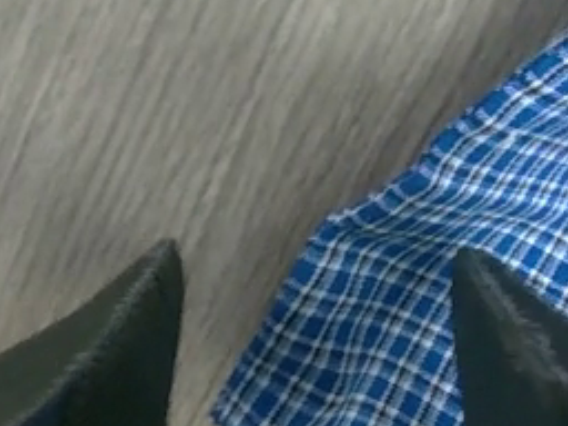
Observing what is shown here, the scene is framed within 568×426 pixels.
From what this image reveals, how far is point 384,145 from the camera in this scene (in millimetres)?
174

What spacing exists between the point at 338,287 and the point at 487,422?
4.8cm

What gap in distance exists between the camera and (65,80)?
182 millimetres

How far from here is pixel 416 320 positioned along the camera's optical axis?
164 mm

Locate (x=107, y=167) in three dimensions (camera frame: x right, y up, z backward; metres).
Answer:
(-0.036, 0.010, -0.184)

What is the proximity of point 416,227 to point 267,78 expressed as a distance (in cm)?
4.5

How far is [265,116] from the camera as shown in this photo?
176 mm

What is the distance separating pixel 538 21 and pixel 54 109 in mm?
100

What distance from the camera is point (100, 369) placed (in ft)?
0.328

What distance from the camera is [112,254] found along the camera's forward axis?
0.187 metres

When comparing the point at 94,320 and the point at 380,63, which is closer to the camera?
the point at 94,320

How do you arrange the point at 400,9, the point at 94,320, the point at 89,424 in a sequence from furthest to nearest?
the point at 400,9 → the point at 94,320 → the point at 89,424

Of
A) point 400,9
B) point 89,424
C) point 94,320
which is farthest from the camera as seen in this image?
point 400,9

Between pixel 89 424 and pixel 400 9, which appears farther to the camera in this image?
pixel 400 9

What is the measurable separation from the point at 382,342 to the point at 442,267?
0.019 meters

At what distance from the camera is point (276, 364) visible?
0.171 m

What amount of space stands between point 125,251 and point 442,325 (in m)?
0.068

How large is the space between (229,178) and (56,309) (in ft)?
0.170

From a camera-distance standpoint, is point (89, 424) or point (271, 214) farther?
point (271, 214)

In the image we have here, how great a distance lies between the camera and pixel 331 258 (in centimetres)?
16.2

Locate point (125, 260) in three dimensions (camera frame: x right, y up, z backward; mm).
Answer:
(-33, -10, -187)

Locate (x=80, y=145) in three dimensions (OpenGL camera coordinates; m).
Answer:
(-0.042, 0.014, -0.184)

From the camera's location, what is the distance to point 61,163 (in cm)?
18.5
